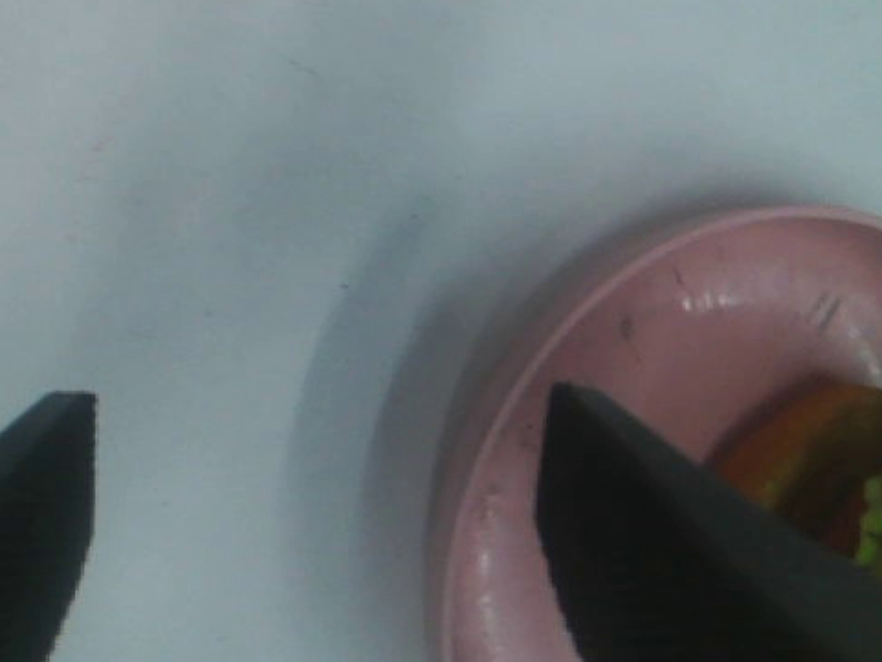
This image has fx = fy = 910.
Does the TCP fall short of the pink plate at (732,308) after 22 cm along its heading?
no
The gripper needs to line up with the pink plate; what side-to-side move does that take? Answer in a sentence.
Relative to the jaws, the side-to-side position of the pink plate is 12.3 cm to the right.
